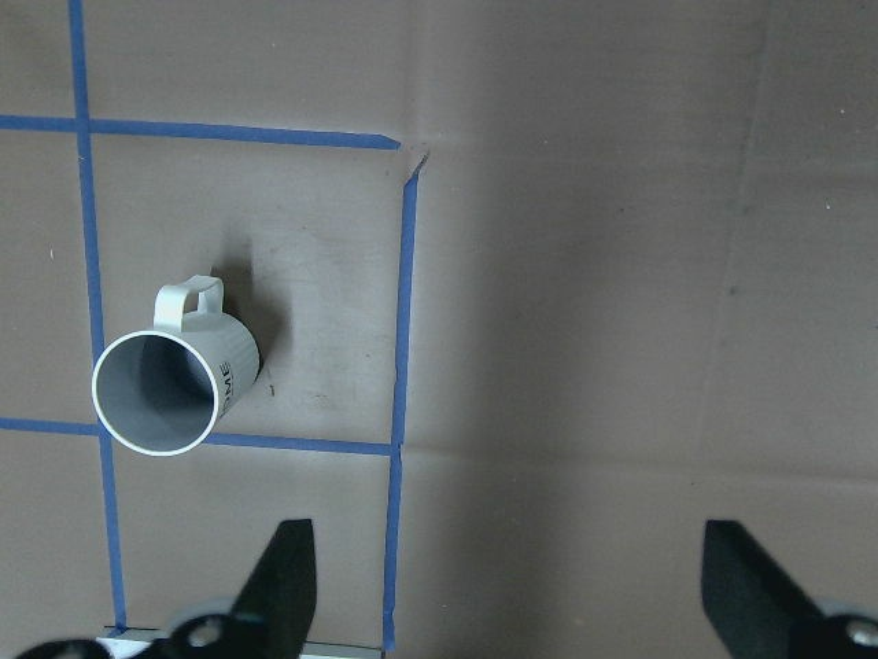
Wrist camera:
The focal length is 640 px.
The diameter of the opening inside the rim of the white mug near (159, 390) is 78 millimeters.
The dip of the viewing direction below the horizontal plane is 75°.
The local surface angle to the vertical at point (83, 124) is 90°.
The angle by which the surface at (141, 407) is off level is 86°.
